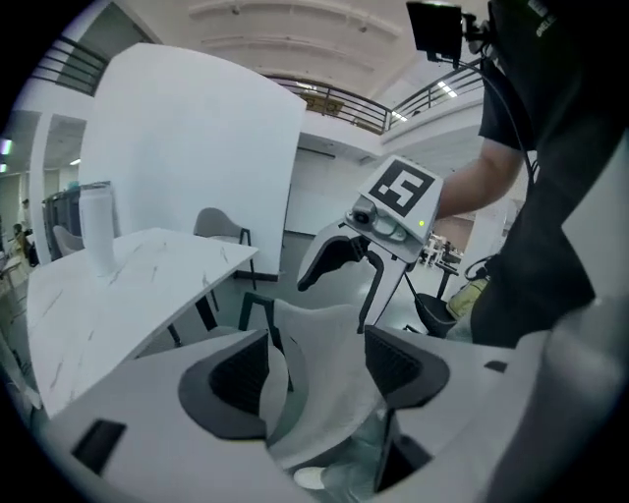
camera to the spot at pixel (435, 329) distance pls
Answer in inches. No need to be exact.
29 inches.
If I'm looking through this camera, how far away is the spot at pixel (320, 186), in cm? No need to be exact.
407 centimetres.
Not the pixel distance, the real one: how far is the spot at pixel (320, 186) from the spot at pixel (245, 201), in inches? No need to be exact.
124 inches.
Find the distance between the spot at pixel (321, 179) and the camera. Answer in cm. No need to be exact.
399 centimetres.
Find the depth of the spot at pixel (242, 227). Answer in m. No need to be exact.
1.46 metres.
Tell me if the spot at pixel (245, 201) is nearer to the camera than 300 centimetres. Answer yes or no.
Yes.
